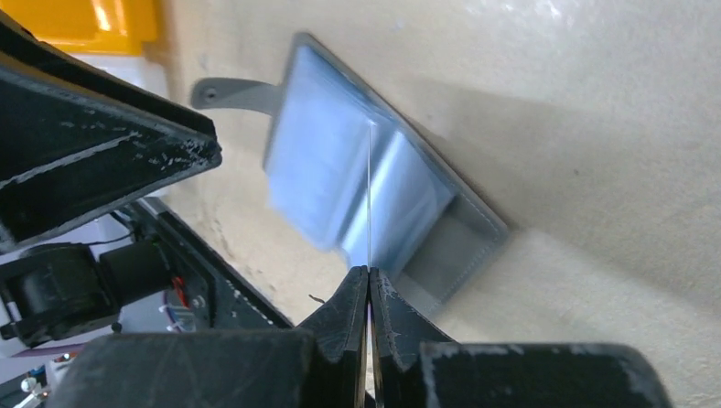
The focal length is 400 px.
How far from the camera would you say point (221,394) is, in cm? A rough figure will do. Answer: Around 3 cm.
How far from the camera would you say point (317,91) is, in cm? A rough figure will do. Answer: Around 21 cm.
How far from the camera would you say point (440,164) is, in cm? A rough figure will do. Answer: Around 18 cm.
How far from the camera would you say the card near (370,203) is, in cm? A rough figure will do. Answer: Around 21 cm.
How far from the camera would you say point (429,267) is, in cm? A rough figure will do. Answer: Around 21 cm.
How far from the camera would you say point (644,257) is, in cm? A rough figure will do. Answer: Around 14 cm.
